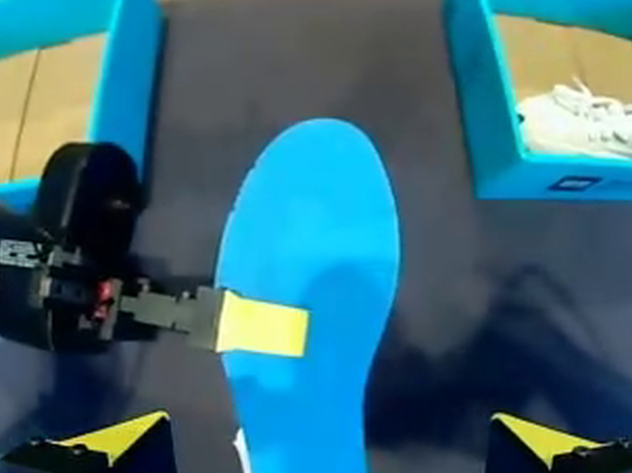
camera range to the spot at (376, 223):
218 millimeters.
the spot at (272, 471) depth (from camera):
193 millimeters.
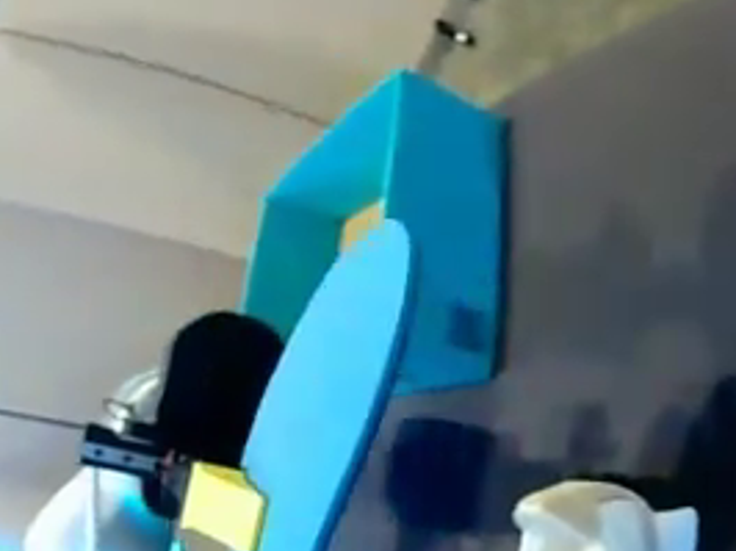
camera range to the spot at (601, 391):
421 millimeters.
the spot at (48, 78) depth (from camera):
1874 millimeters.
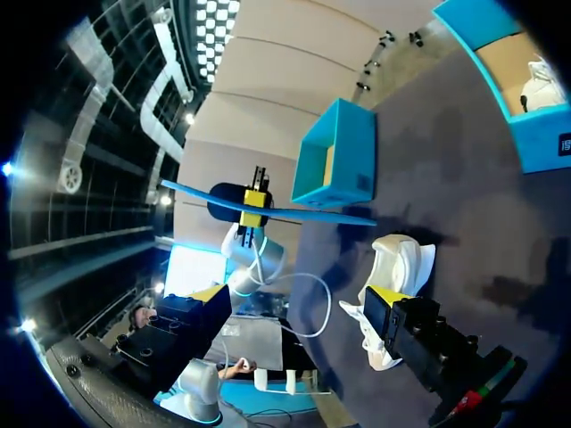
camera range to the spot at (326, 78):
1882 millimeters.
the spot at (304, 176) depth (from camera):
821 millimeters.
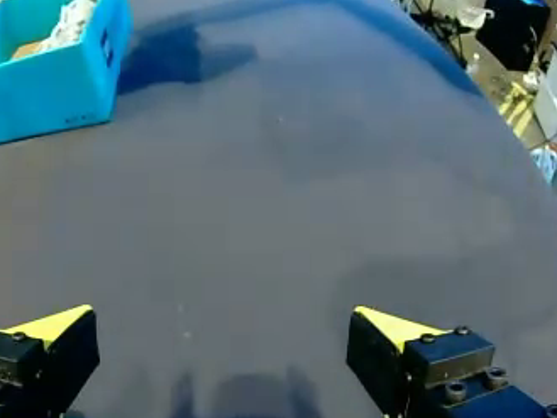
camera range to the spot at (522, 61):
2043 millimeters.
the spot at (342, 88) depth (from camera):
539 millimeters.
